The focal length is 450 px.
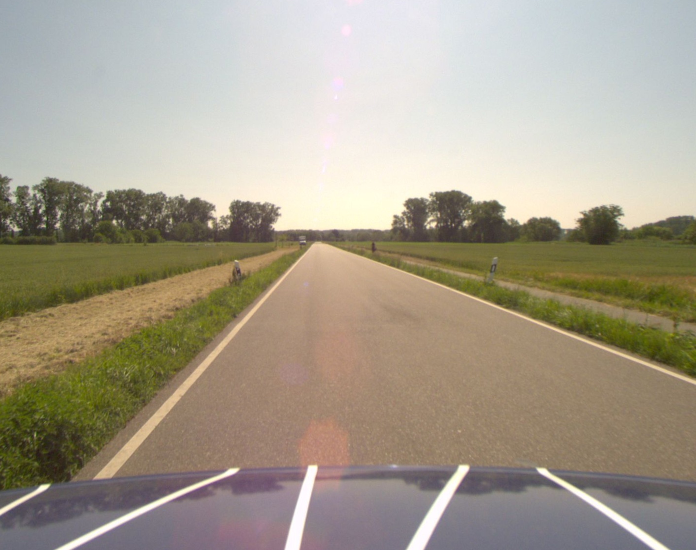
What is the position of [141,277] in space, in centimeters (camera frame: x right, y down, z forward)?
(-940, 8, 1951)

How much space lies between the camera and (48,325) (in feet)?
36.9

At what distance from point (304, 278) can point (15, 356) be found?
11.7 meters

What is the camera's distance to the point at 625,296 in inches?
546

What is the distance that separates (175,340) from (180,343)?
1.04 feet

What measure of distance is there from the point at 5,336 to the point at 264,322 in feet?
20.5

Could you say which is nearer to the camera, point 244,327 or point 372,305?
point 244,327

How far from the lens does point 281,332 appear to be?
8.03 meters

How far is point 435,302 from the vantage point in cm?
1186

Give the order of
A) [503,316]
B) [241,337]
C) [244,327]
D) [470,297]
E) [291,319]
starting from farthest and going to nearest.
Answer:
[470,297], [503,316], [291,319], [244,327], [241,337]

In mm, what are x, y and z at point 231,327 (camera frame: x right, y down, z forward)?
(-2276, 992, 8506)

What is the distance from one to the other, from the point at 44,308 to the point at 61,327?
2577 millimetres

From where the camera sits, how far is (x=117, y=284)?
17306mm

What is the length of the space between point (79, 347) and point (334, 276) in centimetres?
1186

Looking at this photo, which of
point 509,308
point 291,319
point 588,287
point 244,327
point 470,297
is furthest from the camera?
point 588,287

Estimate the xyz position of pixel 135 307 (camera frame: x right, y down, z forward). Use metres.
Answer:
(-6.75, 0.99, 13.69)

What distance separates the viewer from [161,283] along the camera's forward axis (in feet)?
69.0

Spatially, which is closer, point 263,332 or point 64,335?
point 263,332

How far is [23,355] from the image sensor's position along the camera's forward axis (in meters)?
7.75

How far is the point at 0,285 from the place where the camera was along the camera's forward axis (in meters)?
16.4

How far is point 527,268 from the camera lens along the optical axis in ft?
80.8

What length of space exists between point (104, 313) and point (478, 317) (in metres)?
10.4

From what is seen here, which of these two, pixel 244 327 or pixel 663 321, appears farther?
pixel 663 321
